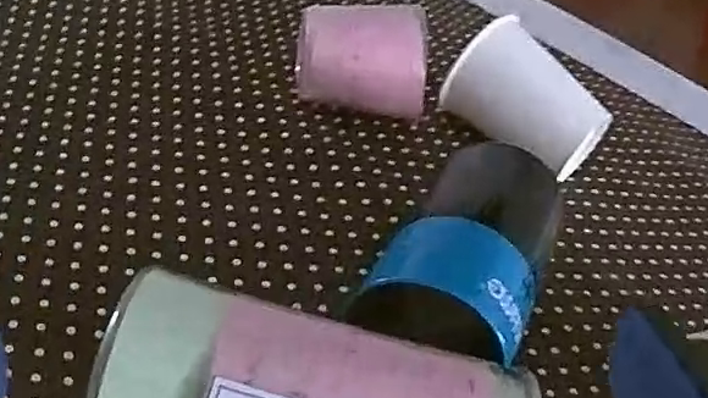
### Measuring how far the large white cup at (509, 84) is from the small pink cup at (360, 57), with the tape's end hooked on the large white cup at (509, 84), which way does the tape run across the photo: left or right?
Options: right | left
left

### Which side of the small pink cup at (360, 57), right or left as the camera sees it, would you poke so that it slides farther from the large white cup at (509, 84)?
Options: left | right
right

